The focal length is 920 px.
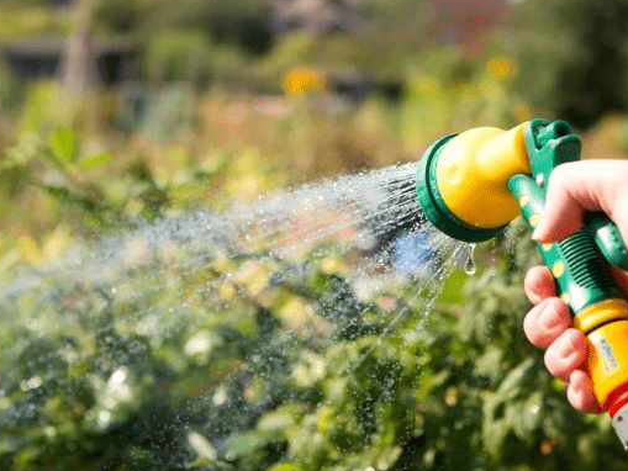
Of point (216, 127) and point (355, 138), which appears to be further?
point (216, 127)

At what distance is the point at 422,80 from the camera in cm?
780

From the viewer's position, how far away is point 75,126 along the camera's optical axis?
621 cm

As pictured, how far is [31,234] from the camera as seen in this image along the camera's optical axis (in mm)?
2689

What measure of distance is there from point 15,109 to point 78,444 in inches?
470

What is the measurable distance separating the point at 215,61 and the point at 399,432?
681 inches

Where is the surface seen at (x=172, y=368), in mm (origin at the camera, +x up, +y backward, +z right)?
(-215, -1500, -230)

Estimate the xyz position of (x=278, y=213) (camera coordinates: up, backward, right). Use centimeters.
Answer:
(3, -141, -5)

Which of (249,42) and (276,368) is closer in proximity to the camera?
(276,368)

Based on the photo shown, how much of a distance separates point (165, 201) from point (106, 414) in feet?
1.42

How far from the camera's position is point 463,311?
1401 millimetres

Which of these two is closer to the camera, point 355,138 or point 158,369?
point 158,369

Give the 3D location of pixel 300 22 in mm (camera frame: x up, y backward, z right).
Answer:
(8547, -36968, -542)

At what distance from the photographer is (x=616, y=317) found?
917 mm

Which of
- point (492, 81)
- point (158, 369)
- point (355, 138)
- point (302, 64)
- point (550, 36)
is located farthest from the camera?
point (302, 64)

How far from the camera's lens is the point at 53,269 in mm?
1767

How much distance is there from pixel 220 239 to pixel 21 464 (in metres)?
0.46

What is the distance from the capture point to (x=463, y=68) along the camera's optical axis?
47.1ft

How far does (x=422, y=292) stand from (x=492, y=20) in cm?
2444

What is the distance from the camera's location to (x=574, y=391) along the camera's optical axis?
101 cm

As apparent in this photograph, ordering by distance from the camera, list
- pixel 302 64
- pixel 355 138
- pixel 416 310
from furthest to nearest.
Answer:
pixel 302 64 → pixel 355 138 → pixel 416 310

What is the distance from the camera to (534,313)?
3.47 feet

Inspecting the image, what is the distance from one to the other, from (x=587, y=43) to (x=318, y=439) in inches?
487
